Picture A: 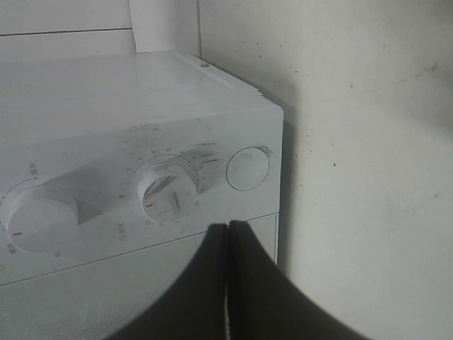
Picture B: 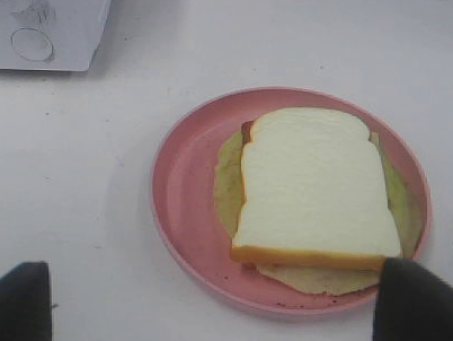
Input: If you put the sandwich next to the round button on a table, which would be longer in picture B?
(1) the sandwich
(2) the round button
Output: 1
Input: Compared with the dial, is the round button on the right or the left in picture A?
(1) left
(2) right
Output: 2
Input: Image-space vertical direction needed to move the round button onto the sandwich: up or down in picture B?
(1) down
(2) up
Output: 1
